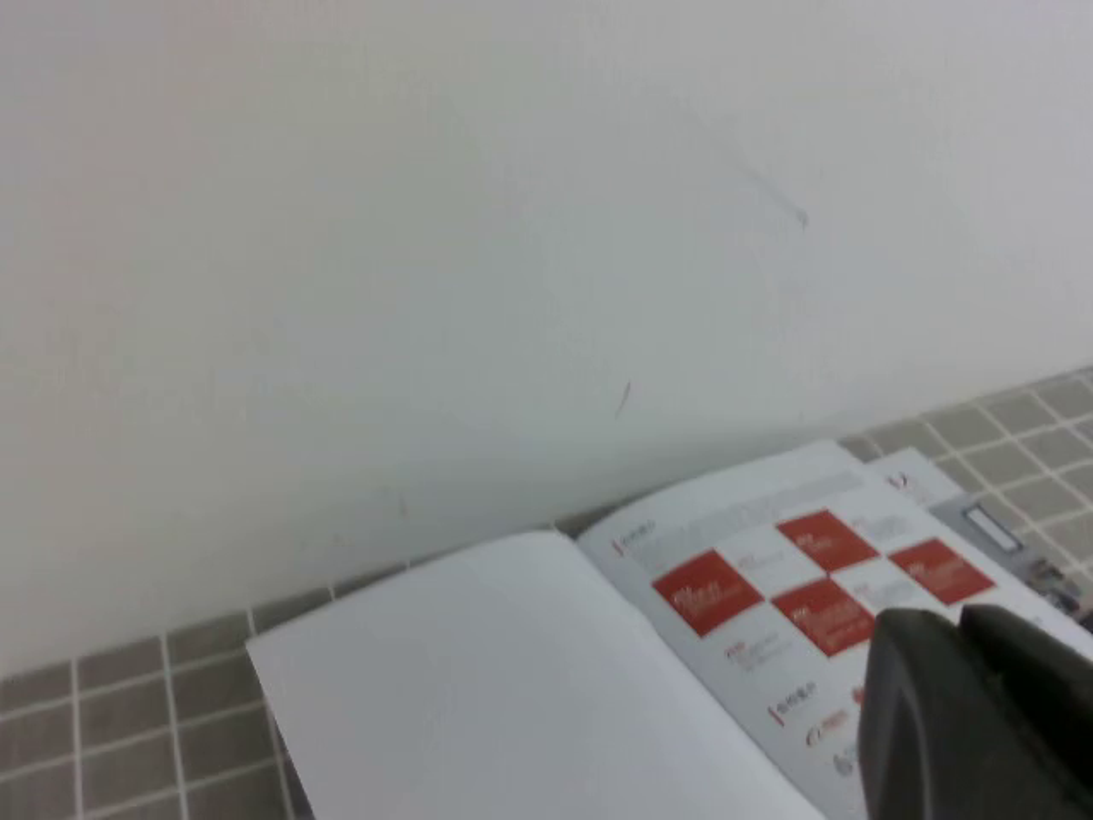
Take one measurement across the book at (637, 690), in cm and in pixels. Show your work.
Real span ≈ 41.4 cm
Edges: (307, 792), (1013, 576)
Apparent span = √((1013 - 307)² + (792 - 576)²) = 738 px
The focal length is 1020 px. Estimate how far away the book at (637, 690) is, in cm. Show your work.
Distance from the camera = focal length × real span / apparent span = 1020 × 41.4 / 738 = 57.2 cm
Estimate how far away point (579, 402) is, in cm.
62.0
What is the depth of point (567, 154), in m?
0.517
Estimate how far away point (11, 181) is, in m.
0.418
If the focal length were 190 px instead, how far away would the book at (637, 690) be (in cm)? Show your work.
Distance from the camera = focal length × real span / apparent span = 190 × 41.4 / 738 = 10.7 cm
